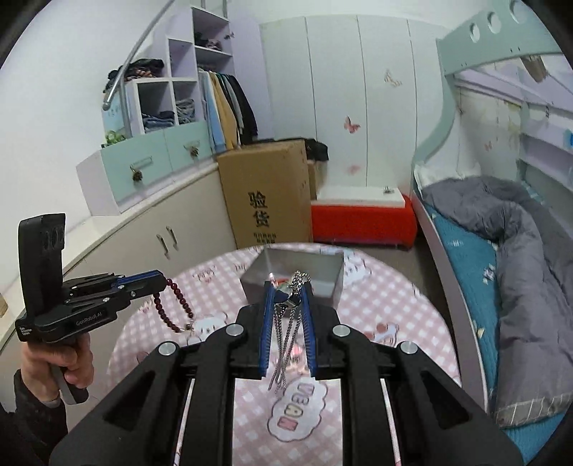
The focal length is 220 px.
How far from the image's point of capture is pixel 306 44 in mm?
1217

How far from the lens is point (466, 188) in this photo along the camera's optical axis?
107.5 centimetres

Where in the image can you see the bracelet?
[174,305]

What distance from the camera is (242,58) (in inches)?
51.55

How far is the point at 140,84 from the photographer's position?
70.5 cm

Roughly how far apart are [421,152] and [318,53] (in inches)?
42.87

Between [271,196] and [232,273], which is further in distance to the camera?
[271,196]

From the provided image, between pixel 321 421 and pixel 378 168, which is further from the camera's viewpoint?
pixel 378 168

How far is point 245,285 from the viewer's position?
326 mm

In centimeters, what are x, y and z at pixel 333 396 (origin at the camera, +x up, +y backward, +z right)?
(-19.8, -20.9, 5.8)

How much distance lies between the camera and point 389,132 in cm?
141.6

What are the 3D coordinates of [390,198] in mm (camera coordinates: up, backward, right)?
(246, -1426, 742)

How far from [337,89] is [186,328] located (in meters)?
1.70

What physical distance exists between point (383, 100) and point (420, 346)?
164.2 centimetres

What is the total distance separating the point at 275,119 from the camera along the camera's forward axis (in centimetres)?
161.0

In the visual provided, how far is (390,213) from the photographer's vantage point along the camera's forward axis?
137.6cm

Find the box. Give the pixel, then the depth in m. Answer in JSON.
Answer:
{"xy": [321, 282], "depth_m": 0.384}

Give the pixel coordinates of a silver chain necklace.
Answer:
(286, 333)

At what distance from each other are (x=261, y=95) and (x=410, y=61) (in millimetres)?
1191

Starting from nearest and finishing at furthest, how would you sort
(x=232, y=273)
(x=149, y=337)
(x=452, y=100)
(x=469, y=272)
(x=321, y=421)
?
1. (x=321, y=421)
2. (x=149, y=337)
3. (x=232, y=273)
4. (x=469, y=272)
5. (x=452, y=100)
